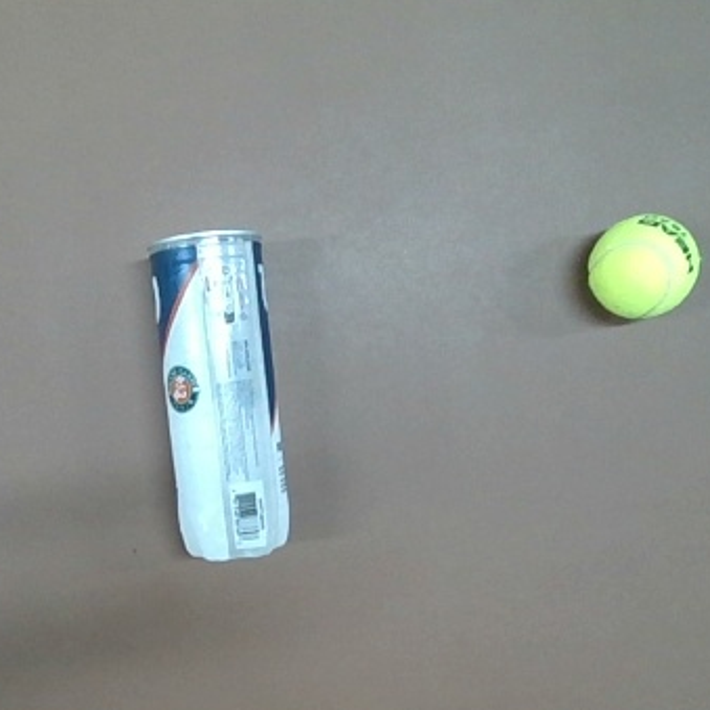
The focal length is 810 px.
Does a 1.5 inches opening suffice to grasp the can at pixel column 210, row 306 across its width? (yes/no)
no
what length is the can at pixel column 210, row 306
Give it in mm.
around 205 millimetres
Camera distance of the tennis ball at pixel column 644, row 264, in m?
The tennis ball at pixel column 644, row 264 sits about 0.505 metres away.
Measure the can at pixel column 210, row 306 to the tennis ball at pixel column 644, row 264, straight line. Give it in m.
Looks like 0.273 metres.
